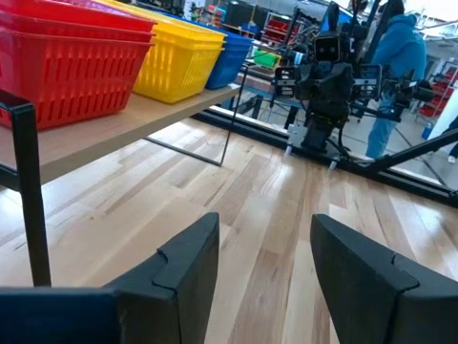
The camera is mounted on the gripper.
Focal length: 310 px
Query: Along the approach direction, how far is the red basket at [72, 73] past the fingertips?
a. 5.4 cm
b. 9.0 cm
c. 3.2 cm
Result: b. 9.0 cm
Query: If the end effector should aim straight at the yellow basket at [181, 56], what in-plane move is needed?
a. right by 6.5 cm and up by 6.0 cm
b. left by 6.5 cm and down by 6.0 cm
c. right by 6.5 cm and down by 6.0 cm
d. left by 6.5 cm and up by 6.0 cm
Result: d. left by 6.5 cm and up by 6.0 cm
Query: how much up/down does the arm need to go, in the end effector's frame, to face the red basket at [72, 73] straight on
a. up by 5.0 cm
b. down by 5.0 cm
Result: a. up by 5.0 cm
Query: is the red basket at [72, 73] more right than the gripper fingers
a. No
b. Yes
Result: a. No
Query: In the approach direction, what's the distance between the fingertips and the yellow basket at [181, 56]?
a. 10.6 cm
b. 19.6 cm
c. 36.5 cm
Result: b. 19.6 cm
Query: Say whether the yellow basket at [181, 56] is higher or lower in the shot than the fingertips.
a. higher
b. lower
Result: a. higher
